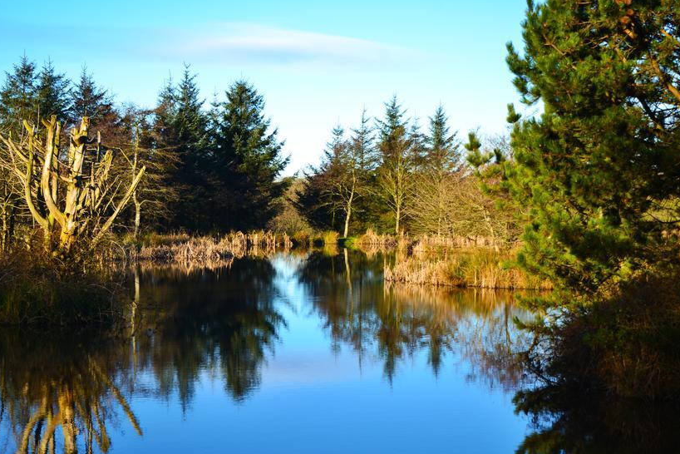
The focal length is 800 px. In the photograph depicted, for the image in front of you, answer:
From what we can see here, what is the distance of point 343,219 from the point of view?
1703 inches

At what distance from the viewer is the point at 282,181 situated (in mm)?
41936

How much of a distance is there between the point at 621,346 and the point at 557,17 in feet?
12.4

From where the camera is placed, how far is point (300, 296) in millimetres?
19156

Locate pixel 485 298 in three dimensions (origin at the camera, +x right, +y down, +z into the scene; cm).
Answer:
(327, 160, 1795)

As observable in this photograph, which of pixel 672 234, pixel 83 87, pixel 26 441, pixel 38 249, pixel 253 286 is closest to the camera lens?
pixel 26 441

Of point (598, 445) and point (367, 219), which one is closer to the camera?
point (598, 445)

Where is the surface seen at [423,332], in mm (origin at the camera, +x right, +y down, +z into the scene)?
(1427, 1799, 13621)

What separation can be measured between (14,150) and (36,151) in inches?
109

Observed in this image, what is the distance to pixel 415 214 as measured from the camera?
3383cm

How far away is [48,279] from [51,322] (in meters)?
0.70

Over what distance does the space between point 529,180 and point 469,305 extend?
7.98 meters

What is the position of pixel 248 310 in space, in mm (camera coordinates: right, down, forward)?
(-1899, 1728, 16356)

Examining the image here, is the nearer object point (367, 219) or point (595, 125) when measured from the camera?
point (595, 125)

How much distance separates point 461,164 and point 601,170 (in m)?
25.0

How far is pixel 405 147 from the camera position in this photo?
133 ft

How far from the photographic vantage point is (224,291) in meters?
19.4

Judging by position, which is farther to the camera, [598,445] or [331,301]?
[331,301]

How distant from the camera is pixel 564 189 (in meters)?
8.75

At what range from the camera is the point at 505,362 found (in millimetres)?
10951

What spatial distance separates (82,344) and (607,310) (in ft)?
23.7

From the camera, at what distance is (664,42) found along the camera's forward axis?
341 inches

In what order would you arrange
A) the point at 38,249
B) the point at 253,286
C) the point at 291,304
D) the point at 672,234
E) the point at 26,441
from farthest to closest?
the point at 253,286, the point at 291,304, the point at 38,249, the point at 672,234, the point at 26,441
